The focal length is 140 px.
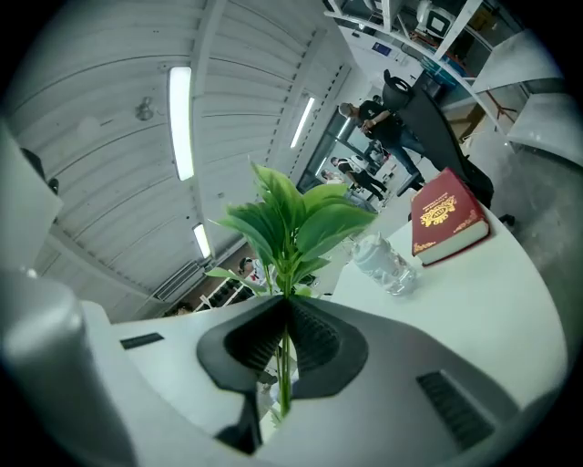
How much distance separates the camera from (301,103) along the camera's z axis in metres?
2.385

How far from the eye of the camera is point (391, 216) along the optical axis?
83.05 inches

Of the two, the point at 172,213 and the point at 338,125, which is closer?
the point at 172,213

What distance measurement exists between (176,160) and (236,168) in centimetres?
155.1

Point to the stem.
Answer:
(284, 366)

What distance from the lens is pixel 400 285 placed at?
255mm

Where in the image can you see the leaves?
(291,223)

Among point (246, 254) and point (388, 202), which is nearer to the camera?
point (388, 202)

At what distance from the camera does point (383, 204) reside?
2.680 metres

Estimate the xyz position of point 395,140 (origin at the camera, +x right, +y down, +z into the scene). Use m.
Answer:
(1.349, -1.149, 1.311)

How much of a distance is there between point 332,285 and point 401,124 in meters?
2.823

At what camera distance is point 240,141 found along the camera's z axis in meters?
2.156

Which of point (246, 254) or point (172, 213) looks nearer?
point (172, 213)

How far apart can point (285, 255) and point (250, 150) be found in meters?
3.045

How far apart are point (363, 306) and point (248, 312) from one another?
41.3 cm

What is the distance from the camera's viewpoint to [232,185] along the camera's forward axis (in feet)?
9.467

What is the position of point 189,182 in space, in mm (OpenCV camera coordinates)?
(-1613, -760, 1869)

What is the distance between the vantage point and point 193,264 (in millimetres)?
3164

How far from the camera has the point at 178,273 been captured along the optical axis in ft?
9.324
